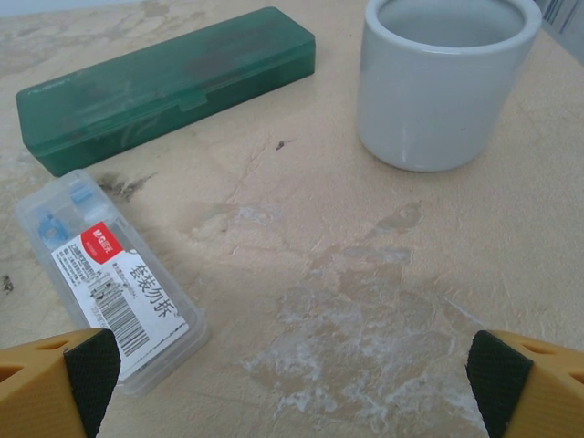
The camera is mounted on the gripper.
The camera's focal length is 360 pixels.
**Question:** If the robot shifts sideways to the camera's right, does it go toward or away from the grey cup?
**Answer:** Toward.

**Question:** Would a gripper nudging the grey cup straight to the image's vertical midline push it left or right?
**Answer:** Left.

